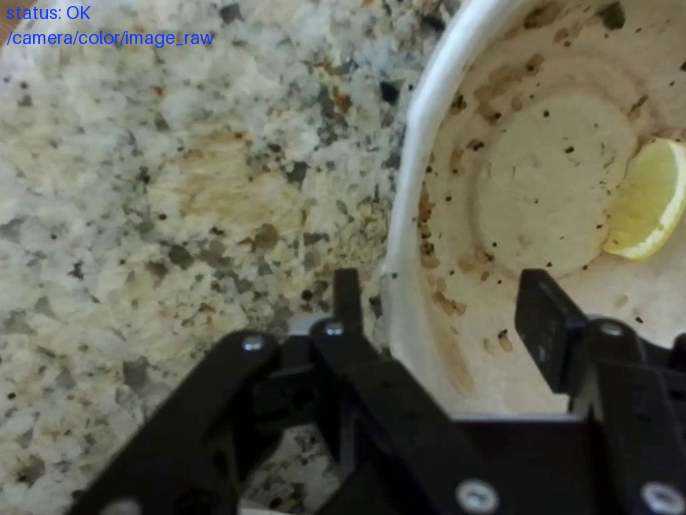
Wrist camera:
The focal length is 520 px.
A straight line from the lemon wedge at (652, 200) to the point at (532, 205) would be 2.0 inches long.
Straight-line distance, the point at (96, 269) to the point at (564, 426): 6.1 inches.
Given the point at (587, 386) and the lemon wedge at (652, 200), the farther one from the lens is the lemon wedge at (652, 200).
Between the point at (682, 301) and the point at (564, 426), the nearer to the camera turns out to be the point at (564, 426).
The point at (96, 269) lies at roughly 7.2 inches from the camera.
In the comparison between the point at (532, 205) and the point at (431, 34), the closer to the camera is the point at (431, 34).
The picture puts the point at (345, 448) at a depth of 4.2 inches.
